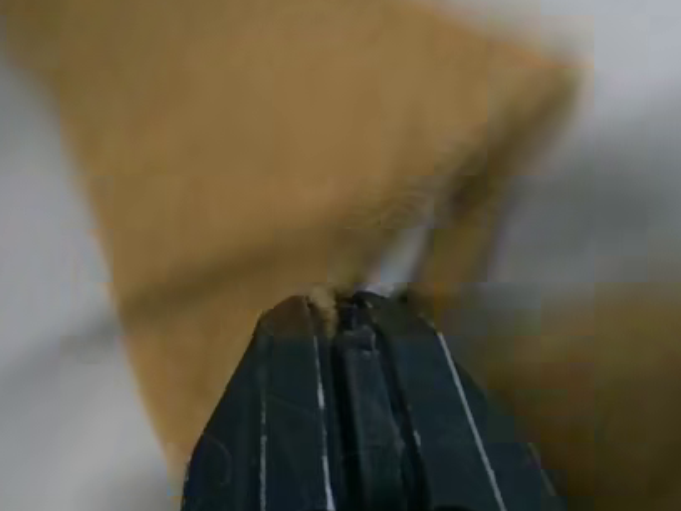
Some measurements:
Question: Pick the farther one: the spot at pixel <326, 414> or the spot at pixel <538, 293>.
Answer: the spot at pixel <538, 293>

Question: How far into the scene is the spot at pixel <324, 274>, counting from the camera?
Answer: 0.105 meters

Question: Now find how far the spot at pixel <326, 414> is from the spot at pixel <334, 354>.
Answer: 0.011 meters

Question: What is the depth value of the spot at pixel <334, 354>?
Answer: 0.075 meters

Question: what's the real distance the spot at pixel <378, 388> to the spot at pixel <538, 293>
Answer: 0.042 meters

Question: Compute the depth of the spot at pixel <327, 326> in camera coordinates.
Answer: 0.082 meters

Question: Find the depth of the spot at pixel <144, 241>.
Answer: 0.122 meters

